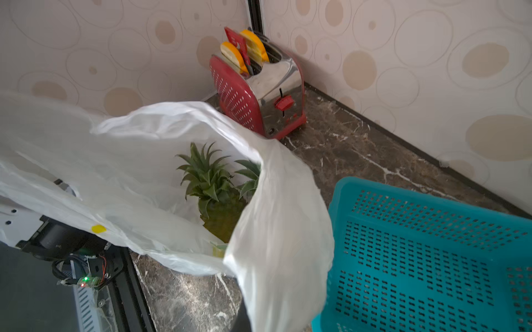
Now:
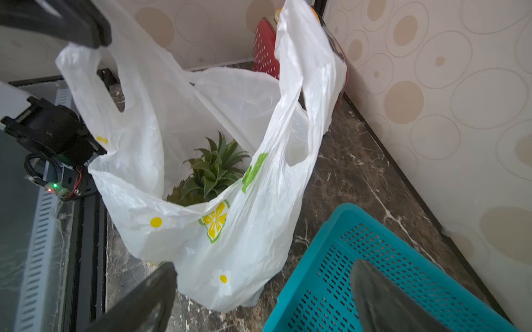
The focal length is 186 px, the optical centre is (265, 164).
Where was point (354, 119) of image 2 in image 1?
[324, 102]
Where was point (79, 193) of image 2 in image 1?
[109, 276]
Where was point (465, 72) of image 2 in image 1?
[396, 25]
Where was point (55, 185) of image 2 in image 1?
[86, 278]
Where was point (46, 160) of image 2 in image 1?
[70, 260]
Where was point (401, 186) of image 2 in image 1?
[388, 141]
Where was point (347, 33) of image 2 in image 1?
[289, 34]
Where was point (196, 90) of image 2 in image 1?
moved
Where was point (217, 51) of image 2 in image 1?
[183, 97]
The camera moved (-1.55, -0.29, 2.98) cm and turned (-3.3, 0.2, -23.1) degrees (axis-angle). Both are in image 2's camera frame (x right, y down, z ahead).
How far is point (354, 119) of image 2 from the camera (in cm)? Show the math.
Match in image 1: (324, 102)
Lens distortion: small
Without the rotation = (324, 102) rotated by (3.3, -0.2, 23.1) degrees = (346, 119)
Shift in x = 346 - 354 = -8 px, too small to triangulate
Depth by eye: about 58.5 cm
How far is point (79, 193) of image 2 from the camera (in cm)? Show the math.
Match in image 1: (109, 276)
Lens distortion: small, but non-square pixels can throw off triangulation
Depth by eye: about 40.0 cm
